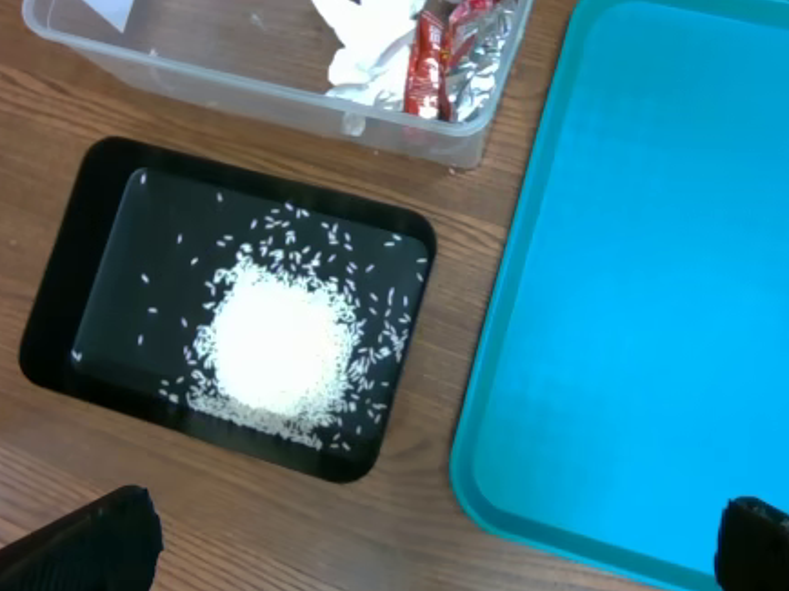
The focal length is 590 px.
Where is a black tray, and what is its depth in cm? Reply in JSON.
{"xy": [77, 291], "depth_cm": 44.3}
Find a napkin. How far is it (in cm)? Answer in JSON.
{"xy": [368, 28], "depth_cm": 41.0}
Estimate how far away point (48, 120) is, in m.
0.472
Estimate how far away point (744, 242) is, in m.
0.410
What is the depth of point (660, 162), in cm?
42.1
